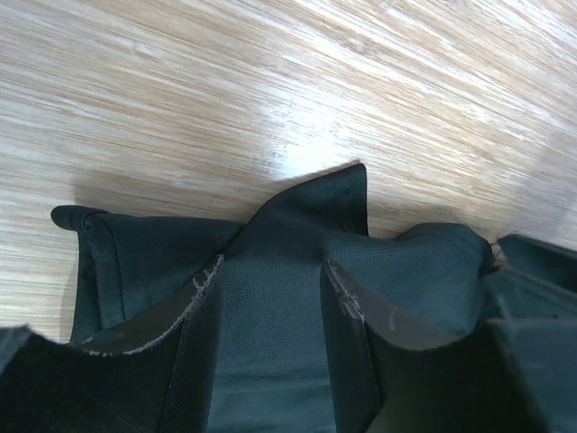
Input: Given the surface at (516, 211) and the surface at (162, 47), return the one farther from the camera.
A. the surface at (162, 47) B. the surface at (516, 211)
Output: B
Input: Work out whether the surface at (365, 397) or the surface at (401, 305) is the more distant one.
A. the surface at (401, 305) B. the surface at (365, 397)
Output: A
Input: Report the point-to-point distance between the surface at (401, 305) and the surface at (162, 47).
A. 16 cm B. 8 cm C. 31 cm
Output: A
